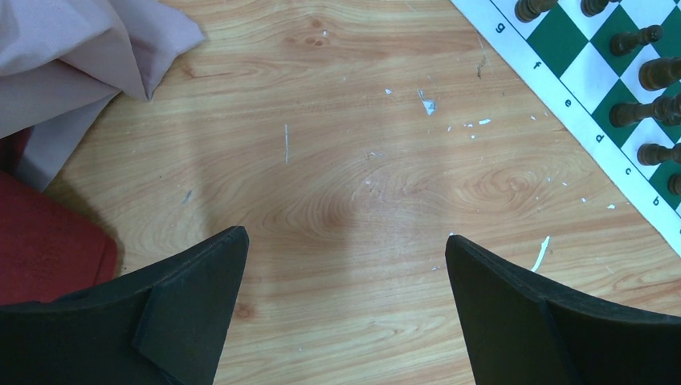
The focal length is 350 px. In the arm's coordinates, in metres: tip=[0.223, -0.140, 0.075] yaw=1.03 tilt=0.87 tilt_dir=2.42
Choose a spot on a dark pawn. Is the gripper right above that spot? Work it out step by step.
Dark pawn: pixel (627, 40)
Spot straight below the gripper: (322, 222)
Error right in the picture ≈ 0.212 m
Error up in the picture ≈ 0.129 m
Picture right, in the arm's axes = (cos(yaw), sin(yaw)) = (cos(1.03), sin(1.03)) = (0.515, 0.857)
Picture up, in the arm's axes = (-sin(yaw), cos(yaw)) = (-0.857, 0.515)
Move = error right · picture right + error up · picture up = 0.212 · (0.515, 0.857) + 0.129 · (-0.857, 0.515) = (-0.001, 0.248) m
Goal = tip + move = (0.223, -0.140) + (-0.001, 0.248) = (0.222, 0.108) m
Length of the move = √((-0.001)² + 0.248²) = 0.248 m
Lined up (within 0.02 m)? 0.248 ≥ 0.02, so no
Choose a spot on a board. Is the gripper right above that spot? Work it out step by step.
Board: pixel (552, 48)
Spot straight below the gripper: (322, 222)
Error right in the picture ≈ 0.158 m
Error up in the picture ≈ 0.123 m
Picture right, in the arm's axes = (cos(yaw), sin(yaw)) = (cos(1.03), sin(1.03)) = (0.515, 0.857)
Picture up, in the arm's axes = (-sin(yaw), cos(yaw)) = (-0.857, 0.515)
Move = error right · picture right + error up · picture up = 0.158 · (0.515, 0.857) + 0.123 · (-0.857, 0.515) = (-0.024, 0.199) m
Goal = tip + move = (0.223, -0.140) + (-0.024, 0.199) = (0.199, 0.059) m
Length of the move = √((-0.024)² + 0.199²) = 0.200 m
Lined up (within 0.02 m)? 0.200 ≥ 0.02, so no
